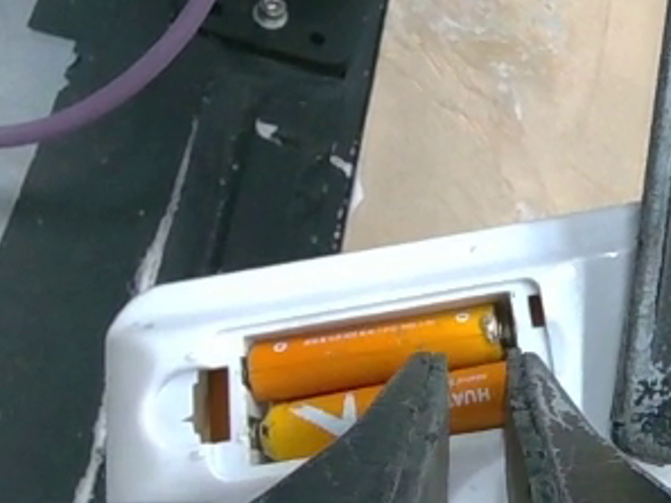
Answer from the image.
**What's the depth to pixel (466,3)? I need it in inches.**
16.4

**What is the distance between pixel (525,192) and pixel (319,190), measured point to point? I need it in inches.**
3.2

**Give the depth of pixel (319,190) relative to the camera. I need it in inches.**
14.5

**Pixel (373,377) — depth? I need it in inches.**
6.3

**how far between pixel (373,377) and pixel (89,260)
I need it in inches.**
7.8

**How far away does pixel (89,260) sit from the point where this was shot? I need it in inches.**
13.3

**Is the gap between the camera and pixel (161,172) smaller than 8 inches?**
Nope.

